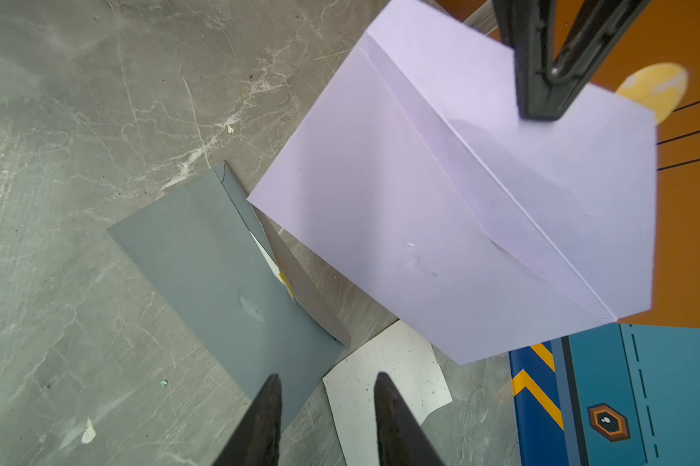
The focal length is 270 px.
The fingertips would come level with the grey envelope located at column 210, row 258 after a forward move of 14.1 centimetres.
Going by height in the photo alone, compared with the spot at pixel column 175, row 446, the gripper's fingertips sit higher.
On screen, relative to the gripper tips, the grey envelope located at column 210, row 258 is higher.
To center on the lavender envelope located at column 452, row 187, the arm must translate right.
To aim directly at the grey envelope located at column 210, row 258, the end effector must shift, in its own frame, down.
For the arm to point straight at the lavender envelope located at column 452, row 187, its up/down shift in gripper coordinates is 4.7 centimetres up.
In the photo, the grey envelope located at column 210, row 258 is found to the left of the gripper.
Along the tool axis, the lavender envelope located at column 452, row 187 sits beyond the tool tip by 7.0 centimetres.
